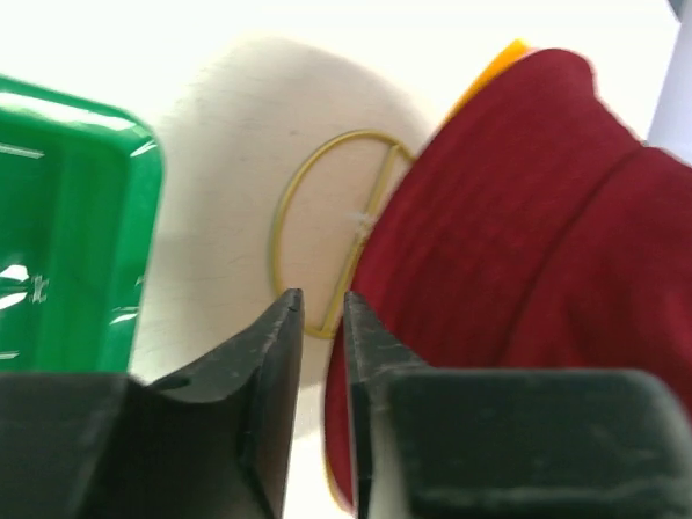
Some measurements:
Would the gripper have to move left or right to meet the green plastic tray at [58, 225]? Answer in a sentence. The green plastic tray at [58, 225] lies to the gripper's left.
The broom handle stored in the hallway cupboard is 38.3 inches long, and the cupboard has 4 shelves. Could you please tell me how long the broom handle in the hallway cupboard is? 38.3 inches
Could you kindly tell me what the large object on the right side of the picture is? It is a dark red piece of cloth.
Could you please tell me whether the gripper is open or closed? The gripper is slightly open, with a narrow gap between its fingertips.
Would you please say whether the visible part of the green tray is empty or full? It looks empty.
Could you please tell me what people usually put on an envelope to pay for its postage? A postage stamp
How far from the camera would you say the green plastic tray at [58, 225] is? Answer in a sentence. Relative to the camera, the green plastic tray at [58, 225] sits at a depth of 175 millimeters.
